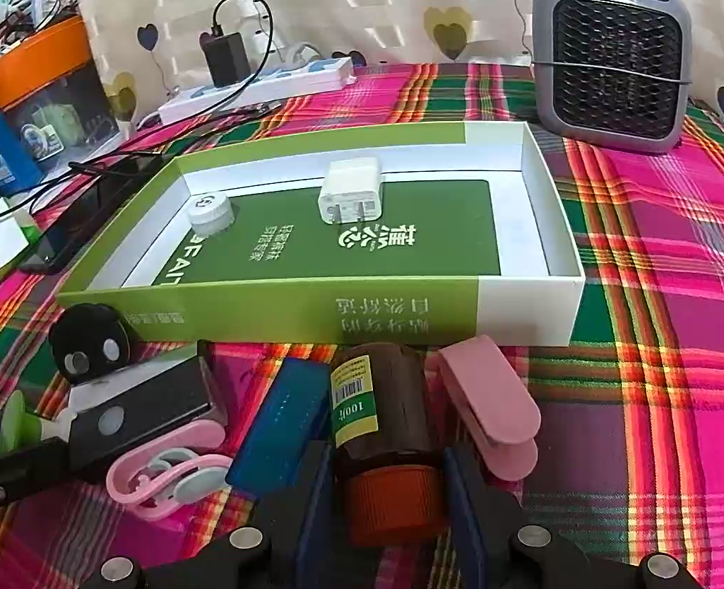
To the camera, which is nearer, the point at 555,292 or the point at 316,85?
the point at 555,292

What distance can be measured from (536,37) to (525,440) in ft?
0.914

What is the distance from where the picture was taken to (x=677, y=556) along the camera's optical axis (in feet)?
0.286

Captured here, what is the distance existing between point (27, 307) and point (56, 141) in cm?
39.5

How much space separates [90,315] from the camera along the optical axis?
17.2cm

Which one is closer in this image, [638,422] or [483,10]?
[638,422]

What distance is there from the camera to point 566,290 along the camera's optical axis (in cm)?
13.3

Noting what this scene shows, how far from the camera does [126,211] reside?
237mm

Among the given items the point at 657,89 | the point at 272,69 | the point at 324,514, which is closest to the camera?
the point at 324,514

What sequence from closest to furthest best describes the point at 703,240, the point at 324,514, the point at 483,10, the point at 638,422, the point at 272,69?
the point at 324,514, the point at 638,422, the point at 703,240, the point at 483,10, the point at 272,69

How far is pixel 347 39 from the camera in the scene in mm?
507

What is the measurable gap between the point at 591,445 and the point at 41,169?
2.451 feet

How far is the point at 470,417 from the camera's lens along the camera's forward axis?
0.406 feet

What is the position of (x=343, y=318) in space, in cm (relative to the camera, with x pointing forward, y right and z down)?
(16.1, -0.7, 0.9)

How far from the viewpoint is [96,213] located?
314 mm

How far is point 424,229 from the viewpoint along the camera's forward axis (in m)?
0.220

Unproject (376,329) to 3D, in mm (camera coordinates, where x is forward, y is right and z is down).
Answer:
(162, 6, 13)

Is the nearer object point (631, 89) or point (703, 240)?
point (703, 240)

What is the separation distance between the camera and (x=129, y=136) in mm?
535

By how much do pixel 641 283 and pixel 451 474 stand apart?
14.0cm

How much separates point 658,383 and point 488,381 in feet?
0.244

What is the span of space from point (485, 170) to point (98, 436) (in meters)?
0.250

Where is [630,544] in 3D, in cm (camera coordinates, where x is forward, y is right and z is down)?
(9.6, 8.0, 7.3)
